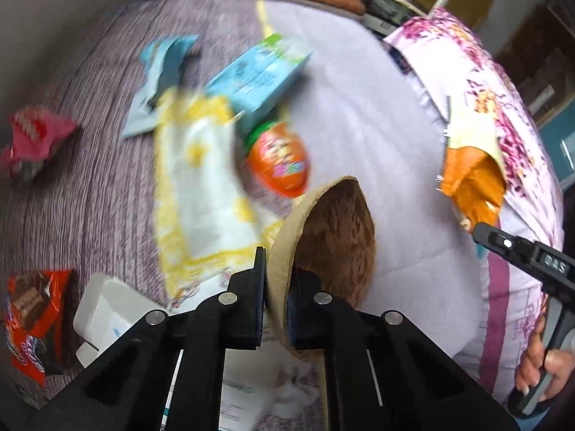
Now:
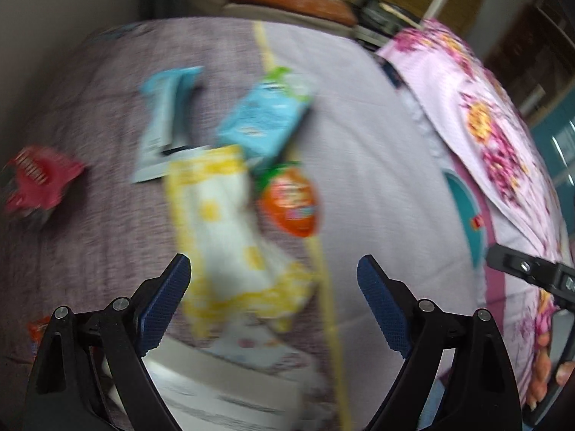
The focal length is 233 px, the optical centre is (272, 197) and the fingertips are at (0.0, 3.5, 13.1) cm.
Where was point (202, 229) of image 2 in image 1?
[183, 176]
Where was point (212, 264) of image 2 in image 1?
[190, 216]
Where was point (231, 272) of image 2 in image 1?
[209, 226]
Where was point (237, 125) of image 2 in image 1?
[227, 82]
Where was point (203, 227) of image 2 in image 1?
[184, 173]
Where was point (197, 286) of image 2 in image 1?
[172, 239]
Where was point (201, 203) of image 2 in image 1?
[184, 147]
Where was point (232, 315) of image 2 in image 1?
[205, 274]
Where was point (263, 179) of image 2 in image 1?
[250, 136]
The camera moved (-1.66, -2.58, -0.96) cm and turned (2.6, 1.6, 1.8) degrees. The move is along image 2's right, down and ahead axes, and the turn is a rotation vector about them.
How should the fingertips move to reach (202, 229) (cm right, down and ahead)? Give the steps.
Same point in image 1: (183, 176)
Lens distortion: small
Corrected for the turn = (183, 176) rotated by (-2.6, -1.6, -1.8) degrees = (175, 189)
Parallax in y = 189 - 229 = -40 px
Pixels from centre = 189 - 197 = -8 px
Depth = (focal length · move down - pixels from centre · move ahead) / parallax = (233 · (-2.58) - (-8) · (-0.96)) / (-40) = (-601.14 - 7.68) / (-40) = -608.82 / (-40) = 15.2 cm
Right of the camera ≈ -4.7 cm
Down from the camera ≈ 2.2 cm
From the fingertips = (right, down, depth) - fingertips = (-4.7, 2.2, 15.2) - (0.0, 3.5, 13.1) = (-4.7, -1.3, 2.1) cm
Would closing now pinch that exact spot? no
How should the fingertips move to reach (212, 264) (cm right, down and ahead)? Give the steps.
Same point in image 1: (190, 216)
Lens distortion: too large to triangulate
Estimated depth ≈ 14.7 cm
Right of the camera ≈ -4.0 cm
Down from the camera ≈ 4.5 cm
From the fingertips = (right, down, depth) - fingertips = (-4.0, 4.5, 14.7) - (0.0, 3.5, 13.1) = (-4.0, 1.0, 1.6) cm
Would closing now pinch that exact spot? maybe
